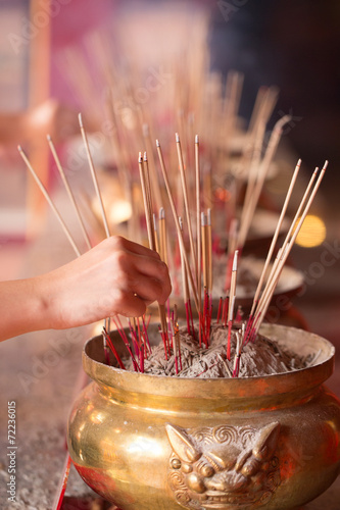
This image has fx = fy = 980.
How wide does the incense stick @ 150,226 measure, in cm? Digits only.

0.4

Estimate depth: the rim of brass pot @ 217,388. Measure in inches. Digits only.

32.9

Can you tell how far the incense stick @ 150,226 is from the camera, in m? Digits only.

0.925

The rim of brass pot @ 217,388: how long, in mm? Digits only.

210

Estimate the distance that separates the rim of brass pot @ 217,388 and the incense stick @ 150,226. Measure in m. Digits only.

0.177

